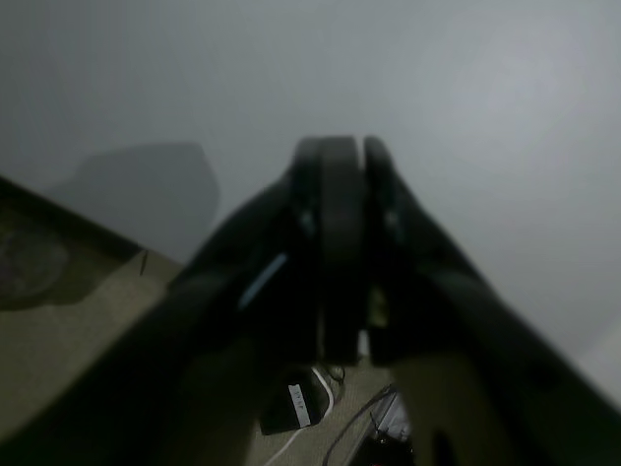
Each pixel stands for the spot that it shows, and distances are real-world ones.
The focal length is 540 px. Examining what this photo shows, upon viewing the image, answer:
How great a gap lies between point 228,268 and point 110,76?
0.115m

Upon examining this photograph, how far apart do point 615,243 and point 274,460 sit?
0.973 metres

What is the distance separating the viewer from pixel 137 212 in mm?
176

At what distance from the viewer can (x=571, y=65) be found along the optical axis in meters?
0.176

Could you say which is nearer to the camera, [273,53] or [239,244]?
[239,244]

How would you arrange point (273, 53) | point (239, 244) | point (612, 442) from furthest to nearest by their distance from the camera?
point (273, 53) → point (239, 244) → point (612, 442)

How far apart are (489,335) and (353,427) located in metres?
1.030

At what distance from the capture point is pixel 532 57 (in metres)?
0.175

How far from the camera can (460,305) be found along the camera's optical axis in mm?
72

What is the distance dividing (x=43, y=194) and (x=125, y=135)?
0.104 feet

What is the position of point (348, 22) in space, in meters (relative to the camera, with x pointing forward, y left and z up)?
(0.170, -0.013, 0.069)

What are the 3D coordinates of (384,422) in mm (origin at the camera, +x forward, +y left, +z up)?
(1001, -138, -346)

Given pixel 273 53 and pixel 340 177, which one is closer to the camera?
pixel 340 177

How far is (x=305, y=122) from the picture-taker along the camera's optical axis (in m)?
0.174

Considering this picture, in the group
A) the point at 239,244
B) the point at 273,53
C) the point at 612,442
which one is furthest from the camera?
the point at 273,53

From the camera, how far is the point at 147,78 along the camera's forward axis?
16.9cm

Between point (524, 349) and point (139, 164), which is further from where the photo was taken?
point (139, 164)

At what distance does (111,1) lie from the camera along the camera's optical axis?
165 mm

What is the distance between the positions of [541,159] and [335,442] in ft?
3.140

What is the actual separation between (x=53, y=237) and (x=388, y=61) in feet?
2.588

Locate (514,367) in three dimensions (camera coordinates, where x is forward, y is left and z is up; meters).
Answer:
(0.063, -0.024, -0.016)

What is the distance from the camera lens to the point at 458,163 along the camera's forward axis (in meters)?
0.179

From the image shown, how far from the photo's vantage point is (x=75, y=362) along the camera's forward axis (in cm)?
98.2
